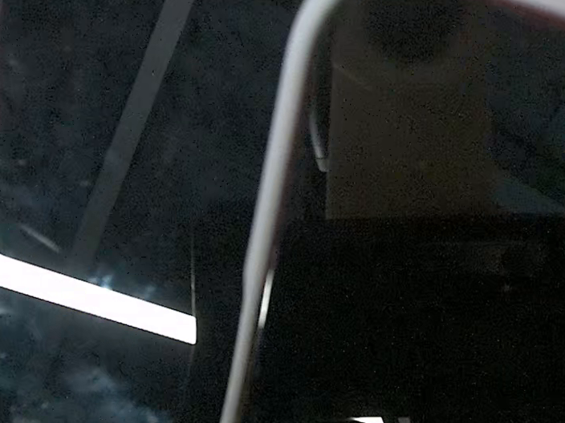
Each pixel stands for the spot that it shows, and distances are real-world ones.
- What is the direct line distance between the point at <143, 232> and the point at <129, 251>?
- 0.4 centimeters
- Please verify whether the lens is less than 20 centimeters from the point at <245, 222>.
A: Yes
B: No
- A: Yes
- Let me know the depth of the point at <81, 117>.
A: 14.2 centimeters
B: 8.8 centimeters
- B: 8.8 centimeters
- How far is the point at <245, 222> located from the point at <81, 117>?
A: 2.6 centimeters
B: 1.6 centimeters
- A: 2.6 centimeters
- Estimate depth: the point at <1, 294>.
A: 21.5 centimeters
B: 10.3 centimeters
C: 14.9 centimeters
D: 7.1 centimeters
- B: 10.3 centimeters
